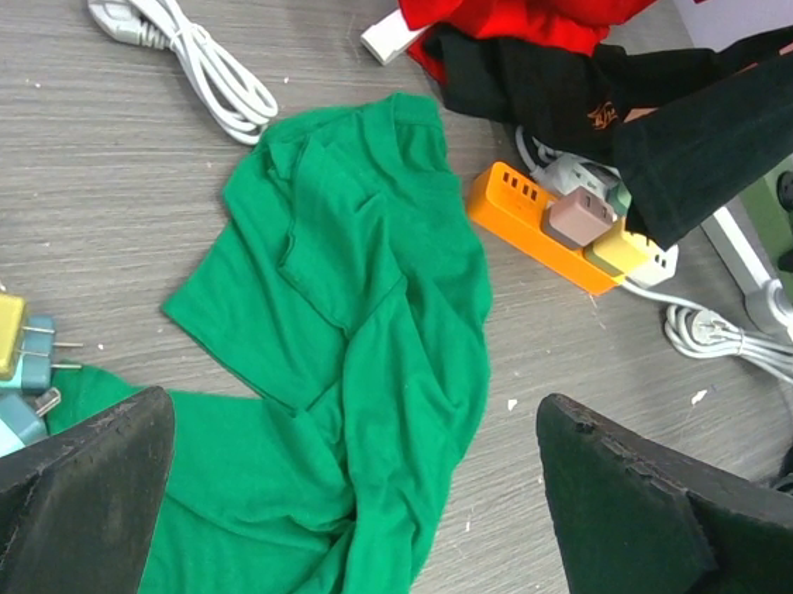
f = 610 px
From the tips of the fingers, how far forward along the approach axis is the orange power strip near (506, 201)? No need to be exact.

33 cm

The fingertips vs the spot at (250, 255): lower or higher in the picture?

lower

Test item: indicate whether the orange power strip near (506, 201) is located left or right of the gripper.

right

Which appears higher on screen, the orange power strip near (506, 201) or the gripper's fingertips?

the orange power strip near (506, 201)

